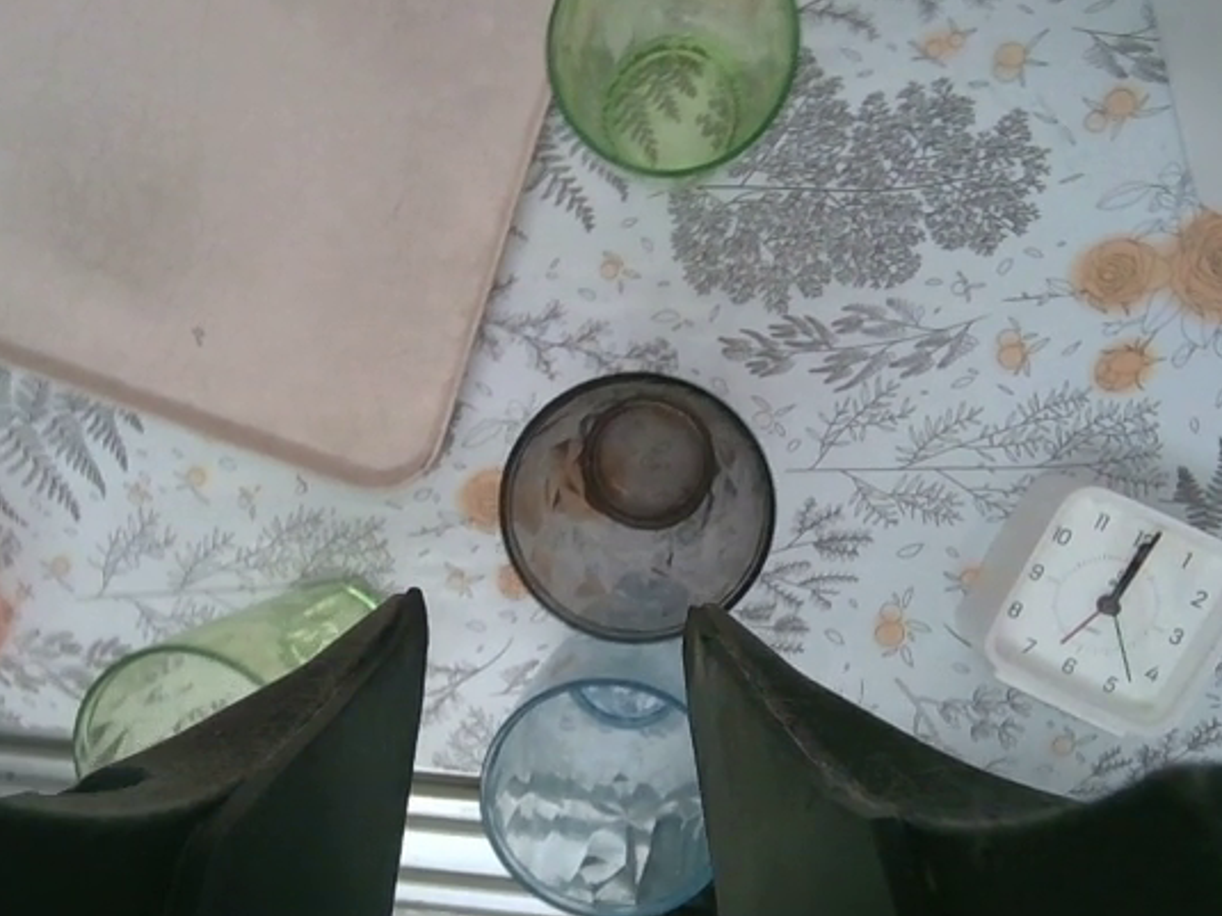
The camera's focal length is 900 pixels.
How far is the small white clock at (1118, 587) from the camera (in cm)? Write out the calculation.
Real span ≈ 8.8 cm
Endpoints: (1061, 711), (1155, 511)
Apparent span = √((1155 - 1061)² + (711 - 511)²) = 221 px
Depth = focal length × real span / apparent span = 900 × 8.8 / 221 = 35.8 cm
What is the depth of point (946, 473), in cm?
39.1
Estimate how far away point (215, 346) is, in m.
0.418
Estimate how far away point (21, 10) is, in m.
0.403
